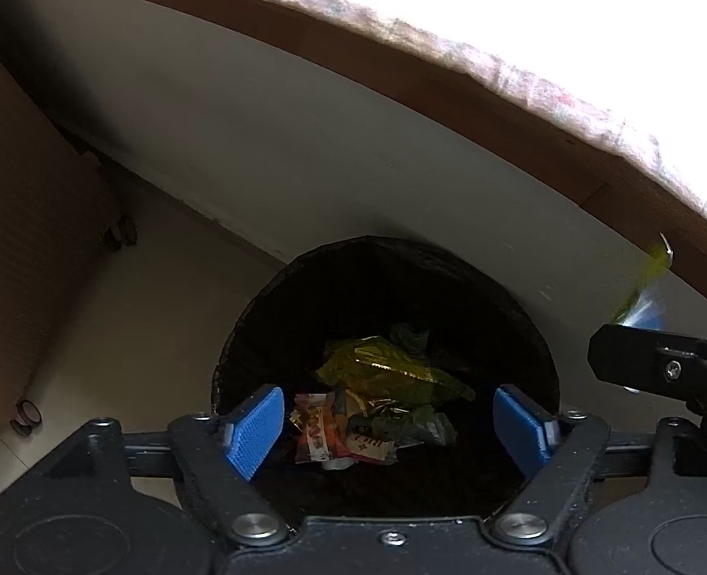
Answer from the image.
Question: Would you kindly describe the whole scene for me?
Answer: A wrist or gripper camera looks down at a round, dark bin holding crumpled wrappers, including a shiny yellow one. Black gripper arms with blue pads reach in from the bottom of the view. A pale panel with a brown edge and a patterned cloth above it rises behind the bin, and a light floor is visible to the left.

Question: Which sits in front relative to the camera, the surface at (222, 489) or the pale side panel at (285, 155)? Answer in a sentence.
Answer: Comparing the surface at (222, 489) and the pale side panel at (285, 155), the smaller distance from the camera belongs to the surface at (222, 489).

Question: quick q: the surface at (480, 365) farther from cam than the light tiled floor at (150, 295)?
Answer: no

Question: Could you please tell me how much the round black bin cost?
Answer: The photo can't show its price.

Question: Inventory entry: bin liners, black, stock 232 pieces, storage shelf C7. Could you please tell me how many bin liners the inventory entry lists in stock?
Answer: The entry lists 232 pieces in stock.

